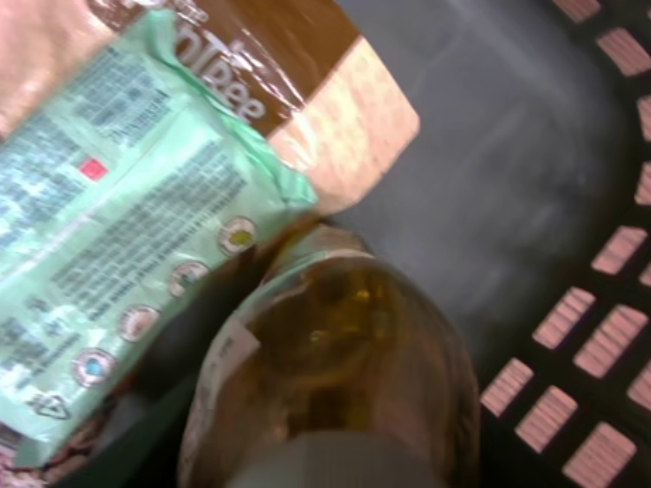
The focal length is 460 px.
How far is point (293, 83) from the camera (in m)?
0.149
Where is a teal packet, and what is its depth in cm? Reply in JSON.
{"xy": [35, 270], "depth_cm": 12.7}
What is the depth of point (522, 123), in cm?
19.1
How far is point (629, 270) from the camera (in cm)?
16.3
